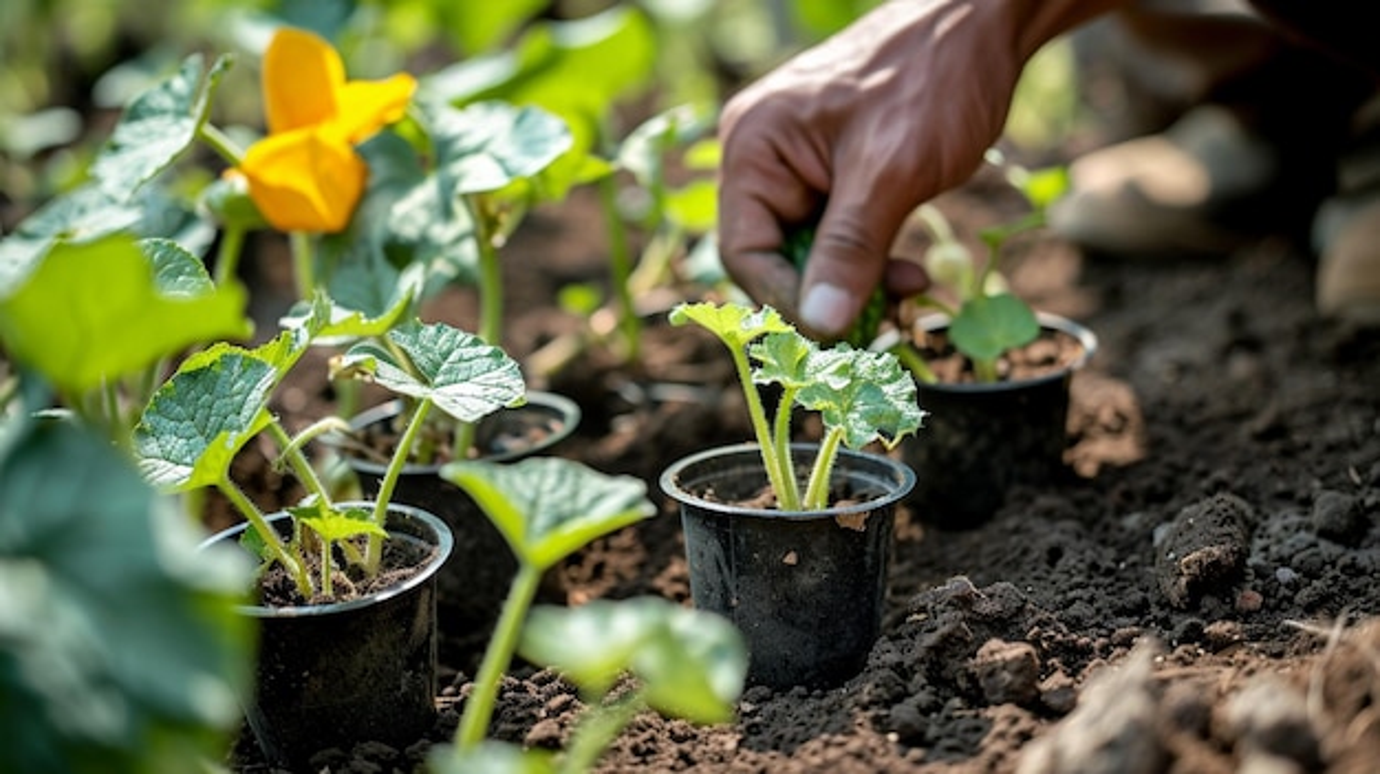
> Who's closer to the camera, the black plastic pot near (x=468, y=521) or the green foliage near (x=812, y=387)?
The green foliage is nearer the lens.
> I want to know how far the young plant near (x=241, y=415) is from the camera.
74.1 centimeters.
> Looking at this picture, how long is the rock near (x=1204, y=550)?
Looks like 4.5 centimeters.
> How much length does the green leaf near (x=647, y=651) have?
around 6.2 centimeters
> Let's figure out how wide the rock near (x=1204, y=550) is.
Somewhere near 3.2 centimeters.
> the black plastic pot near (x=468, y=521), width
The black plastic pot near (x=468, y=521): about 10.0 centimeters.
